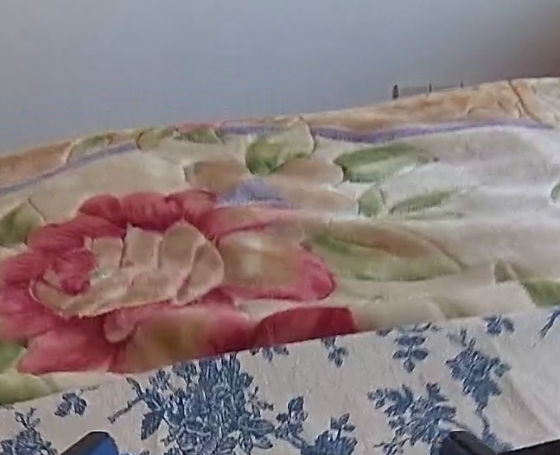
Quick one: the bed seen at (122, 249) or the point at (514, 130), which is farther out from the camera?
the point at (514, 130)
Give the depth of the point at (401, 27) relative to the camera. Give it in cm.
143.4 centimeters
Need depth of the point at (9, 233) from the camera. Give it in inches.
21.1 inches
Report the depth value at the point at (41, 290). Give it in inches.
17.8 inches
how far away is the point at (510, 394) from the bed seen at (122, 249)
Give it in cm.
32.4 centimeters
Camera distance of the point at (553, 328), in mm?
323 millimeters
